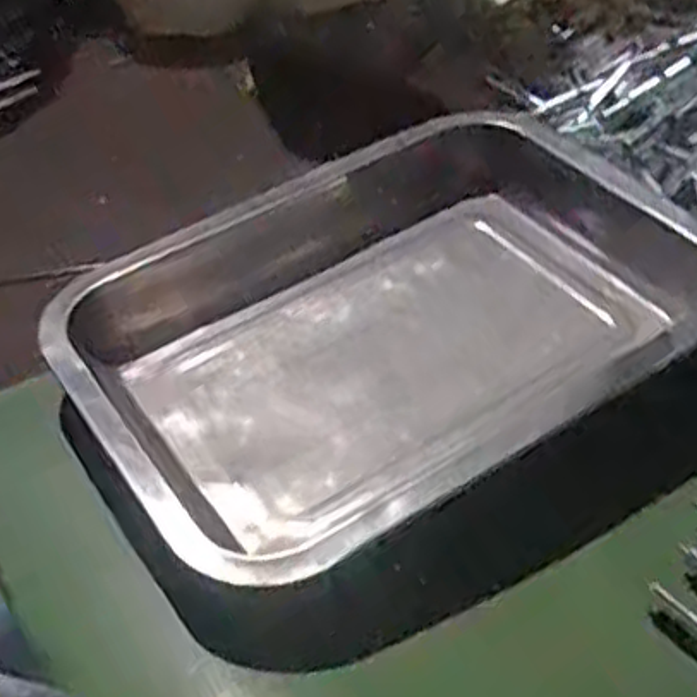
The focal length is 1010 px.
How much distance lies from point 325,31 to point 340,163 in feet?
0.474

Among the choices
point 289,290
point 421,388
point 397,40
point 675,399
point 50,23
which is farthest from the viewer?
point 50,23

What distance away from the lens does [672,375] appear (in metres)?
0.380

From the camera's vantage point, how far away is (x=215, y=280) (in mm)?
462

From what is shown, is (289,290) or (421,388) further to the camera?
(289,290)

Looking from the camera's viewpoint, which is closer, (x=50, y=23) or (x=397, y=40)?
(x=397, y=40)

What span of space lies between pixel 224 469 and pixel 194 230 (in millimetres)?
118

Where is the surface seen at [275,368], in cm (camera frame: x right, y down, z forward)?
(-3.2, 0.9, 44.2)

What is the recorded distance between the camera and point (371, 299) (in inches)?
18.28

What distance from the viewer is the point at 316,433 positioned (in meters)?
0.413

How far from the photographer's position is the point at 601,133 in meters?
0.525

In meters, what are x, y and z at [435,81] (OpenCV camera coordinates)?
(0.053, -0.162, 0.619)

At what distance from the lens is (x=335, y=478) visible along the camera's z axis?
1.303 feet

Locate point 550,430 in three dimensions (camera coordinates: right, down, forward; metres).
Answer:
(0.072, 0.029, 0.361)

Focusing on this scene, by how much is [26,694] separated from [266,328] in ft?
0.707

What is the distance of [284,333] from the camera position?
453 mm

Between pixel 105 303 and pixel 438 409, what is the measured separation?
0.150 m

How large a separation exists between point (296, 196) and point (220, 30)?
0.207 meters

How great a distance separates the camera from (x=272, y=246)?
473 millimetres

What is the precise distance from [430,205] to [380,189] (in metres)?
0.026

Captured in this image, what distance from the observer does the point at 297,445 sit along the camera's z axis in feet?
1.341

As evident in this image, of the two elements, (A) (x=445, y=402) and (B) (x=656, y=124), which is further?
(B) (x=656, y=124)

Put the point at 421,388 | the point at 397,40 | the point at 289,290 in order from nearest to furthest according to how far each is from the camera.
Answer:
the point at 421,388
the point at 289,290
the point at 397,40
